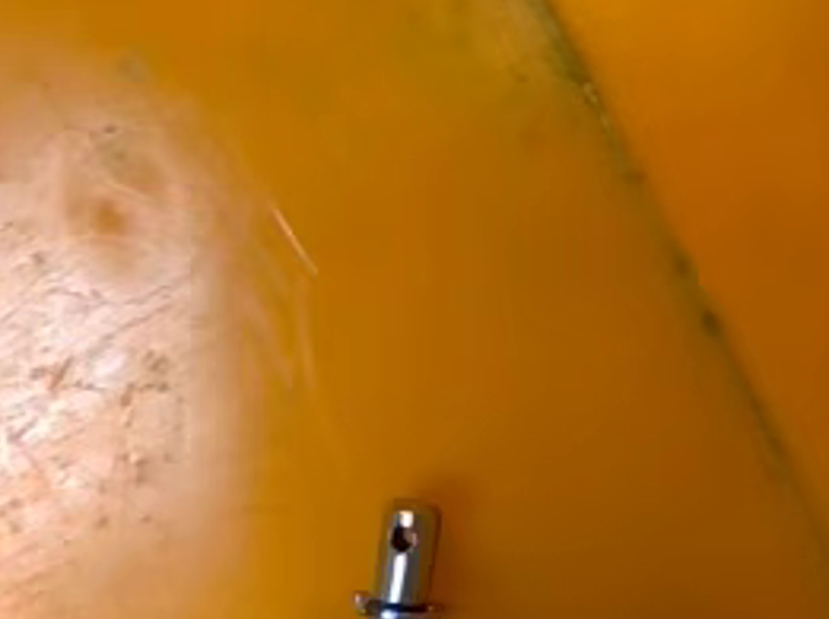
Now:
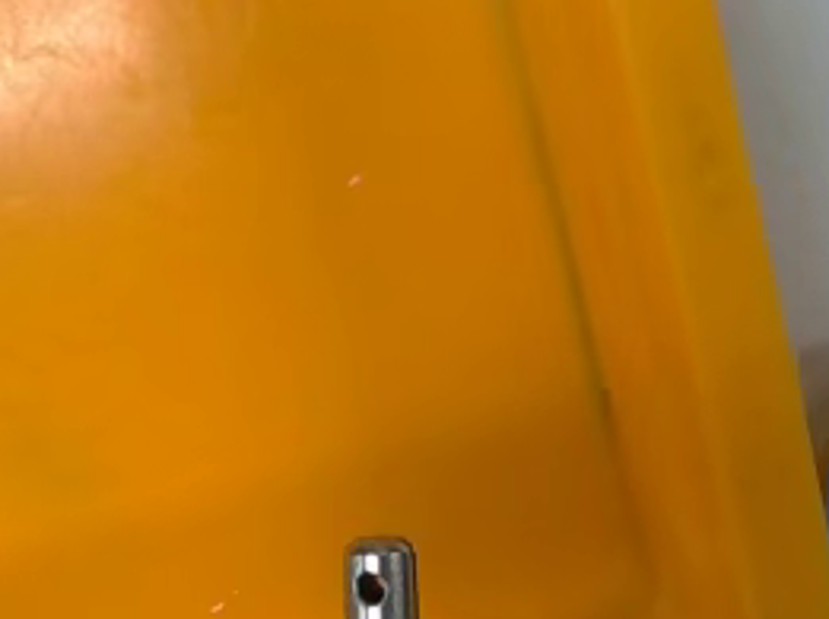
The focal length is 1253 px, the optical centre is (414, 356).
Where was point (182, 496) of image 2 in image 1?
out of view
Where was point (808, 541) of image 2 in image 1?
out of view
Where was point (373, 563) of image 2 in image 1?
moved
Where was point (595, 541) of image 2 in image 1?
out of view
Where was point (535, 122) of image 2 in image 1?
out of view
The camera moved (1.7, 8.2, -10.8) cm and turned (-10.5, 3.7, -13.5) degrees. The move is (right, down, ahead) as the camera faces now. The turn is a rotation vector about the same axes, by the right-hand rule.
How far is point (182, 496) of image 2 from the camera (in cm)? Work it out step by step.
Same point in image 1: out of view, so can't triangulate
Depth by eye: about 26.6 cm
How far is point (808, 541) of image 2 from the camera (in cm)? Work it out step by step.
Same point in image 1: out of view, so can't triangulate
Depth by eye: about 20.8 cm
